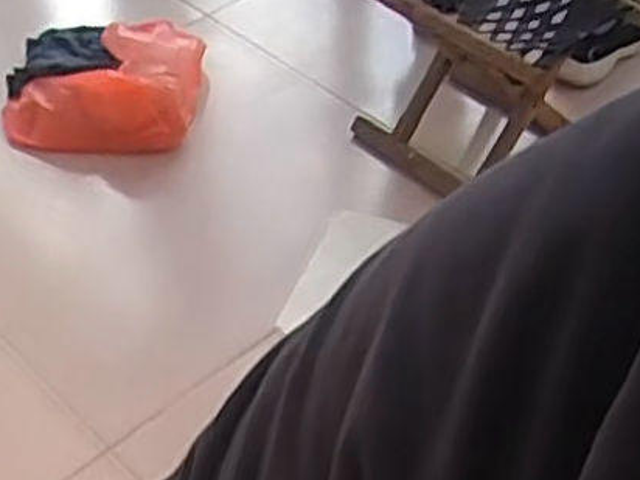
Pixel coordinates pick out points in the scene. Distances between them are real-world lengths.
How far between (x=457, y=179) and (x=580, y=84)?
0.37 m

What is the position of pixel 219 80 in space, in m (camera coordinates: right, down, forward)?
(-0.170, -0.272, 1.765)

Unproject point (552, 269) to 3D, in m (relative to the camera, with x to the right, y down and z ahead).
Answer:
(0.048, 0.006, 0.212)

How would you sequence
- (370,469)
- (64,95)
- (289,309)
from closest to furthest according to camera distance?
(370,469) < (289,309) < (64,95)

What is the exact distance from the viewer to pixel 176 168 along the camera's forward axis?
1.63 m

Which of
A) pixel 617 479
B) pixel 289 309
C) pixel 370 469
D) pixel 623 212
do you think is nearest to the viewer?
pixel 617 479

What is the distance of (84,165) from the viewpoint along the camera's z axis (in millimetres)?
1624

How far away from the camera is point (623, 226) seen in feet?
0.68

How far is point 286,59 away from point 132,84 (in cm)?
46.6

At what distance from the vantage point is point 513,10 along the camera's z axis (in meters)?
1.39

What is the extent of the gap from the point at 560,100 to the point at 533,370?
5.289 feet

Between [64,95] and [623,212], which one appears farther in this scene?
[64,95]

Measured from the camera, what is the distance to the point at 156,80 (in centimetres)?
166.2

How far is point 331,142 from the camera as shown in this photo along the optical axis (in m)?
1.80

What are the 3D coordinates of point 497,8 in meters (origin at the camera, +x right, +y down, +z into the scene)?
(0.243, -0.317, 1.388)

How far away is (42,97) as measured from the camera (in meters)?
1.61

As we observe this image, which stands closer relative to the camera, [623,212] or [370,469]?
[623,212]

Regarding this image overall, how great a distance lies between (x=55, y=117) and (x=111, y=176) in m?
0.12

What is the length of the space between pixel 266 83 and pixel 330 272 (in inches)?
22.91

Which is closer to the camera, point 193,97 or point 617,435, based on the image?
point 617,435

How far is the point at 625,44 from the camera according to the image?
5.769 feet

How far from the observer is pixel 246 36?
1.95 meters

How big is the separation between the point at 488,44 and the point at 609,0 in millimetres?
210
